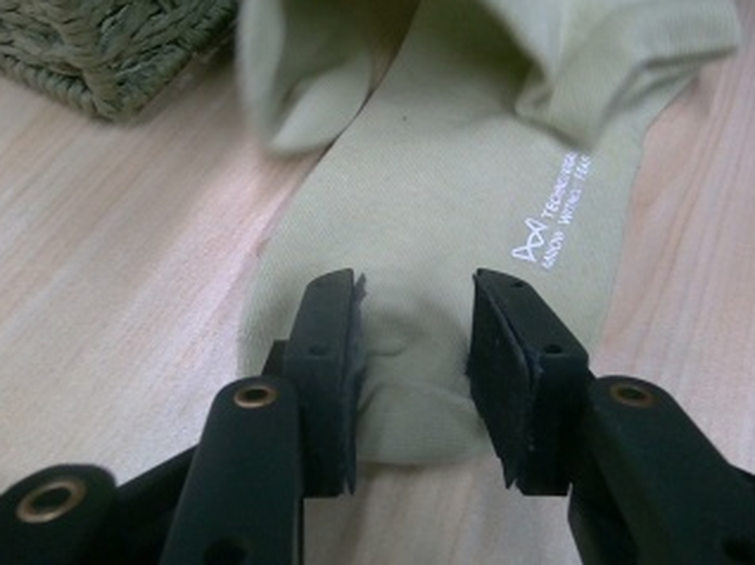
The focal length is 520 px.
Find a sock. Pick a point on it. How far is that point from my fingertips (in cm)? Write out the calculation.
Where the fingertips would meet: at (413, 309), depth ≈ 11.2 cm
Sock: at (471, 179), depth ≈ 12.2 cm
Forward = object depth - fingertip depth = 12.2 - 11.2 = 1.0 cm
Right of the fingertips ≈ 1.5 cm
Down from the fingertips ≈ -3.0 cm
Distance = sqrt(forward^2 + right^2 + down^2) = sqrt(1.0^2 + 1.5^2 + (-3.0)^2) = 3.5 cm
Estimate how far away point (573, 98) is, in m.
0.14
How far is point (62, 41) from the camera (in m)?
0.11
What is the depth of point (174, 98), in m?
0.14
